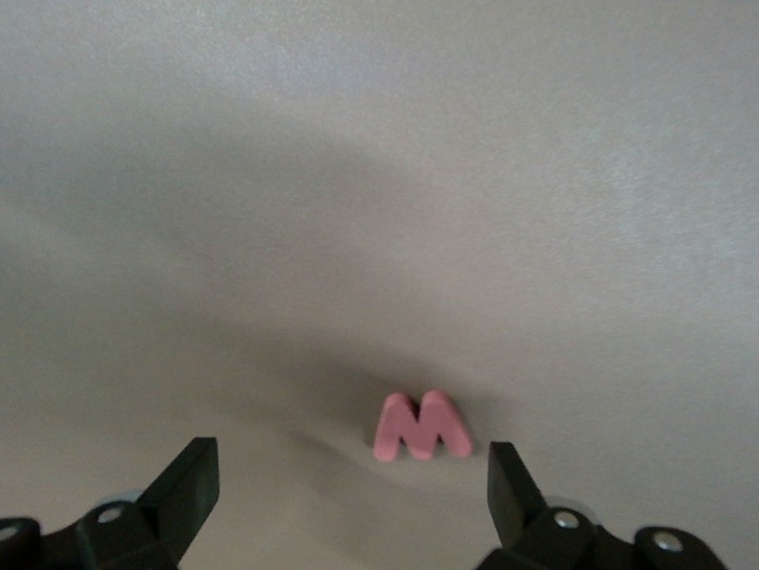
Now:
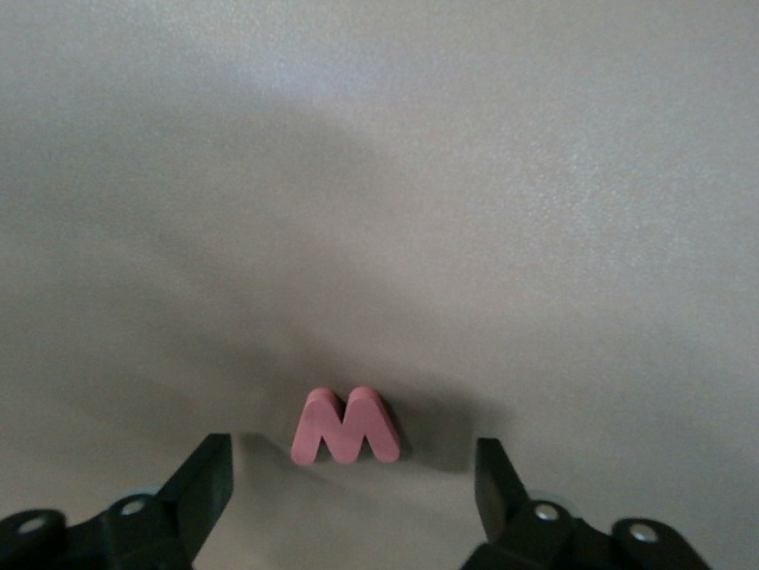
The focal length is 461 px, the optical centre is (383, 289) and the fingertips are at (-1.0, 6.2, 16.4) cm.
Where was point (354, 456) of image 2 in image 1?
[430, 453]
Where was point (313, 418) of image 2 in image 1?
[392, 420]
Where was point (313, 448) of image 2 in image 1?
[393, 446]
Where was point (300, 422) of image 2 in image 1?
[380, 423]
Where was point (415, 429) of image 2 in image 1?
[480, 428]
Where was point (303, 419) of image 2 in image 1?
[382, 421]
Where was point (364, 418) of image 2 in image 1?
[437, 419]
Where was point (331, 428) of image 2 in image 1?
[408, 428]
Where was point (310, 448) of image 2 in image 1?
[390, 446]
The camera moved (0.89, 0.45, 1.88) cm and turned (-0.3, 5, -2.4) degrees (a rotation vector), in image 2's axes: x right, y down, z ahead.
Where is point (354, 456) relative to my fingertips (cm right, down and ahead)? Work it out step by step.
In image 1: (430, 453)
Lens distortion: small
Corrected for the turn = (430, 453) rotated by (0.3, -5, 2.4) degrees = (383, 451)
Shift in x = 383 - 354 = 29 px
Pixels from centre = 383 - 383 = 0 px
Depth = (focal length × move right - pixels from centre × move ahead) / shift = (461 × 0.89 - 0 × 1.88) / 29 = (410.29 - 0) / 29 = 410.29 / 29 = 14.1 cm
Right of the camera = (x - centre x) × depth / focal length = (354 - 383) × 14.1 / 461 = -0.9 cm
Down from the camera = (y - centre y) × depth / focal length = (456 - 289) × 14.1 / 461 = 5.1 cm
Offset = (right, down, depth) - fingertips = (-0.9, 5.1, 14.1) - (-1.0, 6.2, 16.4) = (0.1, -1.1, -2.3) cm
Between the fingers? maybe
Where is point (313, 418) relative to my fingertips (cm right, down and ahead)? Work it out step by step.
In image 1: (392, 420)
Lens distortion: small
Corrected for the turn = (392, 420) rotated by (0.3, -5, 2.4) degrees = (346, 417)
Shift in x = 346 - 313 = 33 px
Pixels from centre = 346 - 383 = -37 px
Depth = (focal length × move right - pixels from centre × move ahead) / shift = (461 × 0.89 - (-37) × 1.88) / 33 = (410.29 - (-69.56)) / 33 = 479.85 / 33 = 14.5 cm
Right of the camera = (x - centre x) × depth / focal length = (313 - 383) × 14.5 / 461 = -2.2 cm
Down from the camera = (y - centre y) × depth / focal length = (418 - 289) × 14.5 / 461 = 4.1 cm
Offset = (right, down, depth) - fingertips = (-2.2, 4.1, 14.5) - (-1.0, 6.2, 16.4) = (-1.2, -2.1, -1.9) cm
Between the fingers? no
